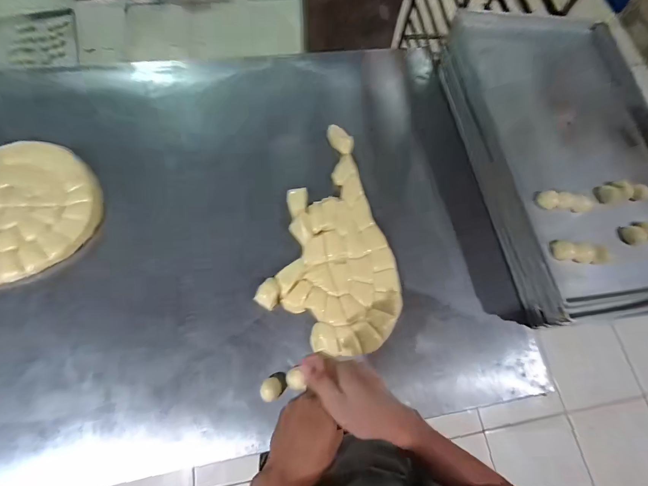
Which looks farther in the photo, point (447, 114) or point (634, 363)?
point (634, 363)

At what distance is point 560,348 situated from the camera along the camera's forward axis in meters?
1.588

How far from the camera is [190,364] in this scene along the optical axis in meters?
0.540

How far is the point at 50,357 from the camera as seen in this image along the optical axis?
0.531 meters

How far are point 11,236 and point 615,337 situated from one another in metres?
2.219

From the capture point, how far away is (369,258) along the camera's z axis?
0.603 meters

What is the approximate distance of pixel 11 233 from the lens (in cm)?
58.0

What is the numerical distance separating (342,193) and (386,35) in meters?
1.002

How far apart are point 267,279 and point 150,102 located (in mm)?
573

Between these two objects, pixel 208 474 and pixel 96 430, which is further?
pixel 208 474

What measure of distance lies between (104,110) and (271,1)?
7.064 ft

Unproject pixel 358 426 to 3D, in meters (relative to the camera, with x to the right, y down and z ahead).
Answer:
(0.039, 0.200, 0.321)

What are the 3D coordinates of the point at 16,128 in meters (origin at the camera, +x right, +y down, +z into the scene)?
(-0.688, -0.257, 0.694)

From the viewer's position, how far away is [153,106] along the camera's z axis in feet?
2.554

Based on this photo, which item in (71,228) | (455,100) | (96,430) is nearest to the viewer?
(96,430)

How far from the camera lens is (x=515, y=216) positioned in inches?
23.19

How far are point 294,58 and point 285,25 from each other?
1.982 m

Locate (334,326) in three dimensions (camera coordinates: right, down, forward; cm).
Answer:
(2.0, 15.6, 54.7)

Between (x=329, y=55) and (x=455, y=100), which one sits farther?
(x=329, y=55)

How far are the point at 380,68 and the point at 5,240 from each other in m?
0.904

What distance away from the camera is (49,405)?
0.511 metres

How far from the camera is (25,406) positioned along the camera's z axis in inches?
19.93

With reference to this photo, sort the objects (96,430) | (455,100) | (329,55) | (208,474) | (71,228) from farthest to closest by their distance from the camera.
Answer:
(208,474) > (329,55) > (455,100) > (71,228) > (96,430)
